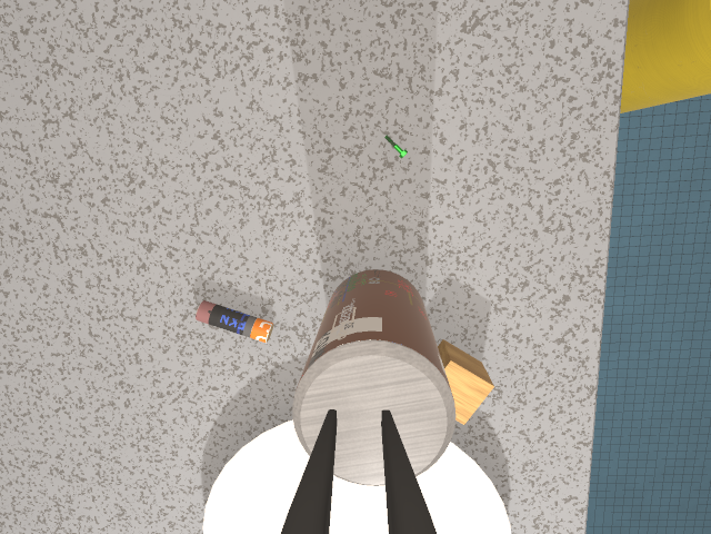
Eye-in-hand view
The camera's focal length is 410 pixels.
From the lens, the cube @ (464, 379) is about 25.4 cm away.
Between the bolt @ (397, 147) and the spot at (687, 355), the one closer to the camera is the bolt @ (397, 147).
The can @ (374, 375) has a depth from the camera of 15.8 cm.
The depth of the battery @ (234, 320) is 27.4 cm.
